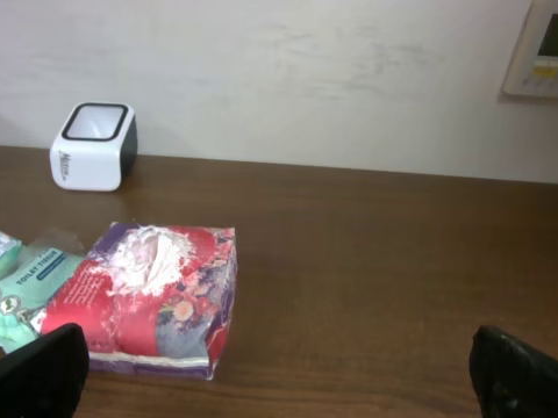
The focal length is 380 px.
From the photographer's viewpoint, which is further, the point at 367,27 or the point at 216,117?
the point at 216,117

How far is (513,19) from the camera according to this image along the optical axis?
506mm

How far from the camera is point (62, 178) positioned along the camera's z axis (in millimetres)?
494

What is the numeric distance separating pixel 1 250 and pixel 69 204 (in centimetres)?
16.9

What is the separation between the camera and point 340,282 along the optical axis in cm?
38.1

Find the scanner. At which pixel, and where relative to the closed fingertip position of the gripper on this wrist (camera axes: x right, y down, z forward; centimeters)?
(94,146), offset (-23.8, -11.6, 39.1)

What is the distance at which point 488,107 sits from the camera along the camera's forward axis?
1.883 feet

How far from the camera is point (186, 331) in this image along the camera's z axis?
24.9cm

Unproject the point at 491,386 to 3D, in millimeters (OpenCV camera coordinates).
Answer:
(48, 40, 86)

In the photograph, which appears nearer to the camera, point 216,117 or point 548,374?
point 548,374

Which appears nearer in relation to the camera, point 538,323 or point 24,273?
point 24,273

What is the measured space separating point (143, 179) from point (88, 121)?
10.8 cm

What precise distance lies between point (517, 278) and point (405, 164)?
26.8cm

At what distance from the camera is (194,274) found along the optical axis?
0.284 m

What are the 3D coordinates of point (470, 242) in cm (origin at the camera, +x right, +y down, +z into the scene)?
(23.6, 4.1, 46.7)

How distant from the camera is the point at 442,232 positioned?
482 mm

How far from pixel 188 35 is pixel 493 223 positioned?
19.69 inches

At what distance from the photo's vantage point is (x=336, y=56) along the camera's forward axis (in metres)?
0.545
